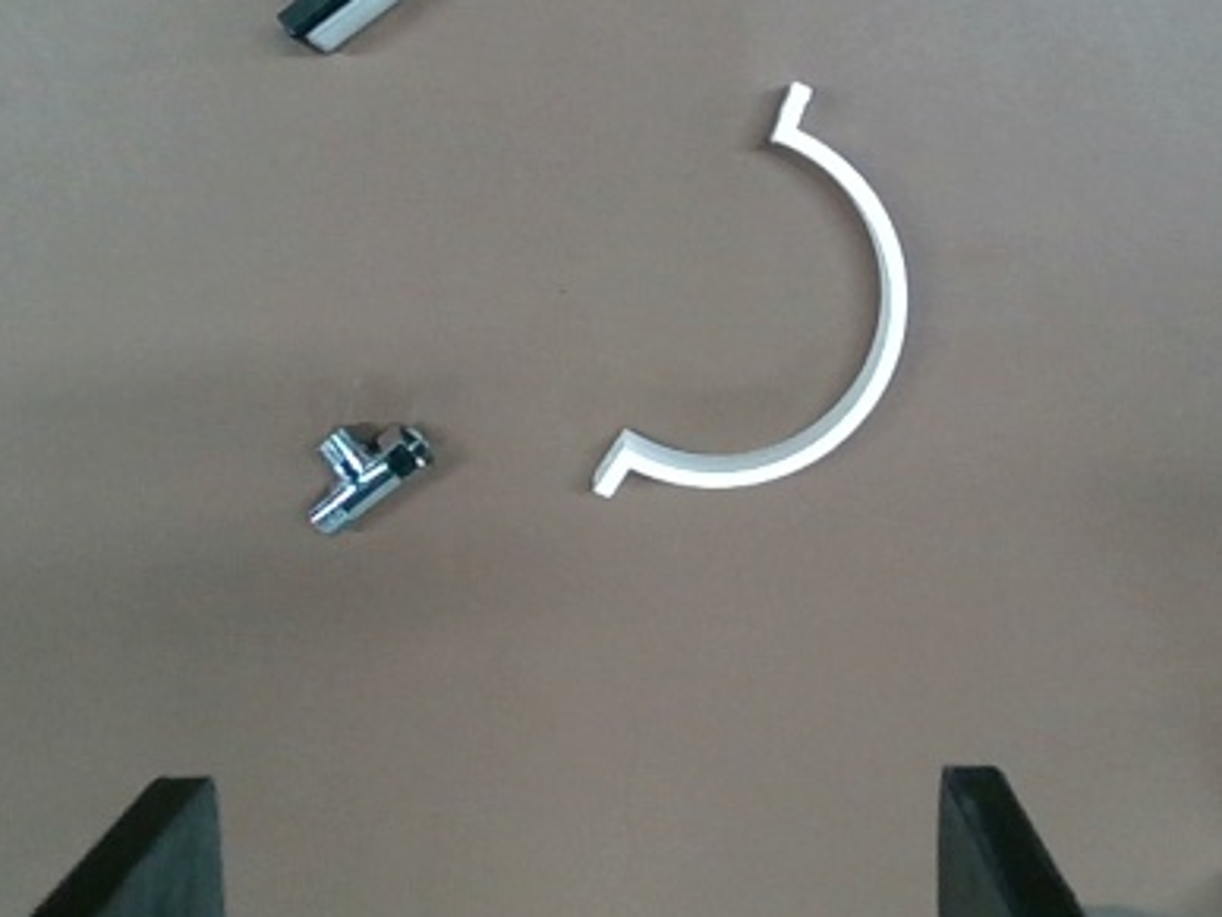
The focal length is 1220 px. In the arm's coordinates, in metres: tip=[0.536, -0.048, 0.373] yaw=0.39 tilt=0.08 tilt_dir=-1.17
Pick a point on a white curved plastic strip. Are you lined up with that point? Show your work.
White curved plastic strip: pixel (634, 452)
Going straight down, the gripper lands at: (637, 338)
Gap right in the image ≈ -0.002 m
Gap up in the image ≈ -0.048 m
Image right, in the arm's axes = (cos(yaw), sin(yaw)) = (cos(0.39), sin(0.39)) = (0.925, 0.380)
Image up, in the arm's axes = (-sin(yaw), cos(yaw)) = (-0.380, 0.925)
Move = gap right · image right + gap up · image up = -0.002 · (0.925, 0.380) + (-0.048) · (-0.380, 0.925) = (0.016, -0.045) m
Goal = tip + move = (0.536, -0.048) + (0.016, -0.045) = (0.552, -0.093) m
Length of the move = √(0.016² + (-0.045)²) = 0.048 m
Lined up (within 0.02 m)? 0.048 ≥ 0.02, so no
